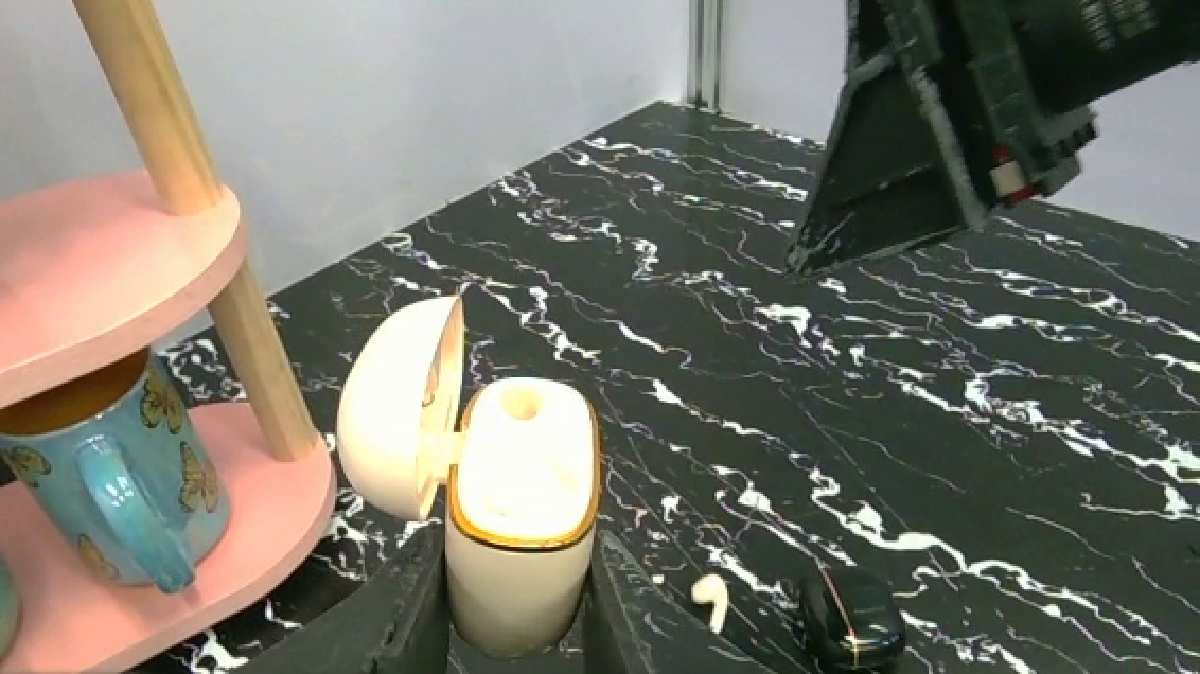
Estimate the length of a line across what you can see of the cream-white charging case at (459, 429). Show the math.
Actual size ~ 5.2 cm
Endpoints: (382, 324), (580, 594)
Size in the image = sqrt((580 - 382)**2 + (594 - 324)**2) = 335 px
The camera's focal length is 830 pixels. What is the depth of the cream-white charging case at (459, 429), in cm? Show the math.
Depth = focal length * actual size / size in the image = 830 * 5.2 / 335 = 12.9 cm
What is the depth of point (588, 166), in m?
0.83
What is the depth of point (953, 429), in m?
0.50
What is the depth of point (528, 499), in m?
0.12
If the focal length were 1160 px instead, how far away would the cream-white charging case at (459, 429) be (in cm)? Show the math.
Depth = focal length * actual size / size in the image = 1160 * 5.2 / 335 = 18.0 cm
